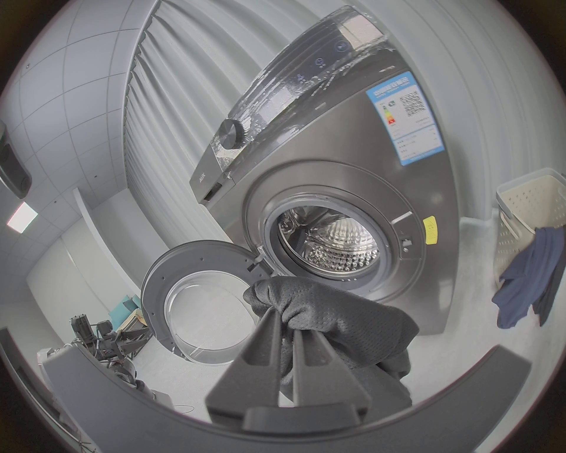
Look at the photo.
**Camera distance of the point at column 193, row 249? A rough figure will do.**
~0.38 metres

**Please tell me the depth of the point at column 353, row 288 as seen from the camera. A rough figure will do.**
~0.38 metres

**quick q: the point at column 322, row 252 farther from cam than the point at column 228, row 275?**
Yes

**Which is farther from the spot the photo was taken from, the point at column 383, row 286 or the point at column 361, row 234?**
The point at column 361, row 234

**How far off is the point at column 396, row 173 from whoever took this picture? A rough figure will do.**
~0.18 metres

